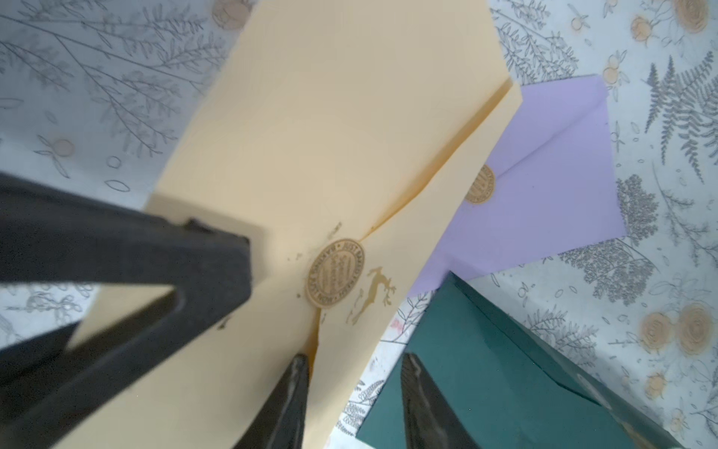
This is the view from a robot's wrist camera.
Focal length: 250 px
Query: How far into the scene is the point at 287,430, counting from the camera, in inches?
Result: 2.7
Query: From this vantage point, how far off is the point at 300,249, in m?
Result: 0.078
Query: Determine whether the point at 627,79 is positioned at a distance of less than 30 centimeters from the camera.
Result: Yes.
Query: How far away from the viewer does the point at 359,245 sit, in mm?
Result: 95
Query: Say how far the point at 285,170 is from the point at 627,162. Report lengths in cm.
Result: 25.1
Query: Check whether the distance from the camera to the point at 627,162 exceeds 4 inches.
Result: Yes.
